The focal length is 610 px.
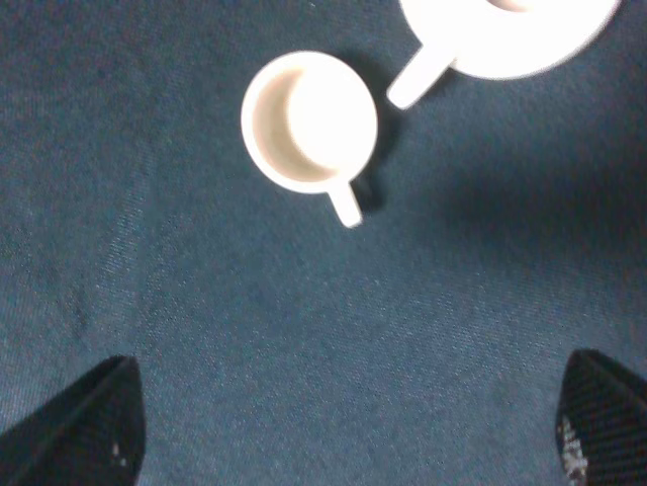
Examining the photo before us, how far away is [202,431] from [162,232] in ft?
0.350

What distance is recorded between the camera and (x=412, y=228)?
0.979 ft

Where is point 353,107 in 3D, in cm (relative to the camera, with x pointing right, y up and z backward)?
(1.1, 6.4, -28.2)

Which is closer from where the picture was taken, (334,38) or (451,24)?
(451,24)

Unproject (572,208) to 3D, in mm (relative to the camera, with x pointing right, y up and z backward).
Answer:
(116, 18, -294)

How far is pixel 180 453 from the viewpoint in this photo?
32.4 cm

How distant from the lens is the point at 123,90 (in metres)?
0.288

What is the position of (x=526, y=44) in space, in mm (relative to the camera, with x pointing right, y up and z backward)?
(82, 84, -256)

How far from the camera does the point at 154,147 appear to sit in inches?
11.53

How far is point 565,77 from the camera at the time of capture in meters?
0.282

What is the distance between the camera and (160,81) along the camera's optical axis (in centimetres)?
28.7

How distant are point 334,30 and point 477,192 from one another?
10.1 centimetres

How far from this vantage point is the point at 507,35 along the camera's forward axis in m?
0.254

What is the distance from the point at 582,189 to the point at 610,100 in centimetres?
4.2

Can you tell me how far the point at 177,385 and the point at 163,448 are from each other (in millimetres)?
36

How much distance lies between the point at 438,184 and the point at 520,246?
50 mm

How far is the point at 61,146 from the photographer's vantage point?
0.294 m

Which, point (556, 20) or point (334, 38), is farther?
point (334, 38)

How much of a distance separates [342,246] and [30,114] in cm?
15.9

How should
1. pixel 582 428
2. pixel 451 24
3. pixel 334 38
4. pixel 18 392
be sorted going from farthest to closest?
pixel 18 392 > pixel 334 38 > pixel 451 24 > pixel 582 428

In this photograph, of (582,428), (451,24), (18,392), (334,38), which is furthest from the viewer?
(18,392)

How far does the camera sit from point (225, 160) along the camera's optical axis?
0.962 feet

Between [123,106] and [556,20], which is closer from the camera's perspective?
[556,20]
